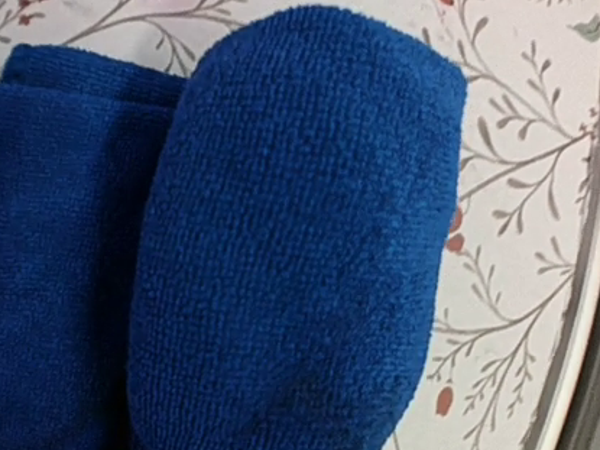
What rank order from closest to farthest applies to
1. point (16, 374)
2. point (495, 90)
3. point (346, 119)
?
point (346, 119) → point (16, 374) → point (495, 90)

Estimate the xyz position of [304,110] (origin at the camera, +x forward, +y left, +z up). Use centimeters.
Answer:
(6.6, -0.1, 1.6)

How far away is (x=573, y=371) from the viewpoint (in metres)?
0.169

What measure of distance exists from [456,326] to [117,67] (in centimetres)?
11.2

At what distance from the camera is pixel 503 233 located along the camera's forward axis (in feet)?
0.466

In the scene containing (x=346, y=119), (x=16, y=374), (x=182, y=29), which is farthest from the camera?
(x=182, y=29)

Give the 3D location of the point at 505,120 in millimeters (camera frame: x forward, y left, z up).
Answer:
(148, -66, 33)

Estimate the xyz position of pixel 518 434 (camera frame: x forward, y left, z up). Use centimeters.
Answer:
(13.6, -7.0, -6.6)

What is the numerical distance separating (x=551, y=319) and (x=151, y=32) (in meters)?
0.147

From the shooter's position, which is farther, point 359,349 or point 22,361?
point 22,361

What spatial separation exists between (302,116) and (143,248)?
0.105ft

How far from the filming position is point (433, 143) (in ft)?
0.239

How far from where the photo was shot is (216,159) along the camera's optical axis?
0.222ft

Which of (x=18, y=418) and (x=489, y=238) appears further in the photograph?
(x=489, y=238)

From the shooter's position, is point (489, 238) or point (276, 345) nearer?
point (276, 345)

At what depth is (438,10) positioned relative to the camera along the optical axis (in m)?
0.146

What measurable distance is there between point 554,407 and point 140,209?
164mm

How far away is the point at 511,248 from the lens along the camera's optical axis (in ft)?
0.467

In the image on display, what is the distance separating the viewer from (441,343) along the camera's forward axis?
13.2cm

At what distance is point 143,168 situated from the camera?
100mm

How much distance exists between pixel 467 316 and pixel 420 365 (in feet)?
0.222

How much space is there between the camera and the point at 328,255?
2.69 inches

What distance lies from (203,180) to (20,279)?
0.052 metres
